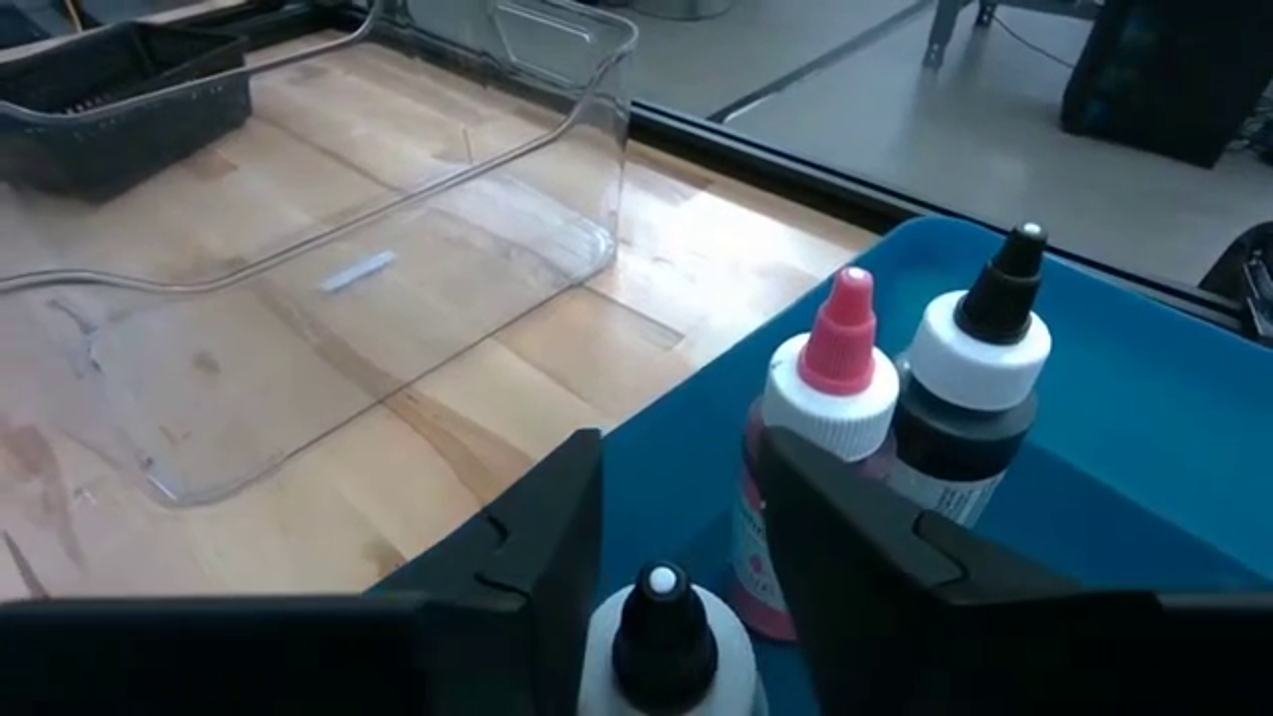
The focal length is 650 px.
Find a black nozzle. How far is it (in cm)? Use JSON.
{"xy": [991, 315], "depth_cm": 13.7}
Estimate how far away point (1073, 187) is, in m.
1.905
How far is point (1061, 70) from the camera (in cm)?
251.8
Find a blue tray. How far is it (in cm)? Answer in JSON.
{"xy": [1134, 498], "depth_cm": 21.9}
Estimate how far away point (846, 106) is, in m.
2.346
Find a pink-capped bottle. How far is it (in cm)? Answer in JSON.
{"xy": [828, 398], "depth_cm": 12.9}
